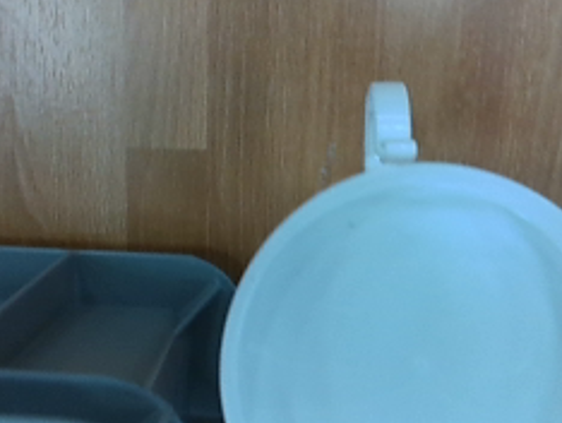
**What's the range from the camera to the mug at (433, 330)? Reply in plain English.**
Along the camera's viewing axis, the mug at (433, 330) is 0.123 m out.

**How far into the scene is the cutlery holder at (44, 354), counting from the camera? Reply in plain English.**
The z-distance from the camera to the cutlery holder at (44, 354) is 0.205 m.

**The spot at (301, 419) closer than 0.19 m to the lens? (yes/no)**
Yes

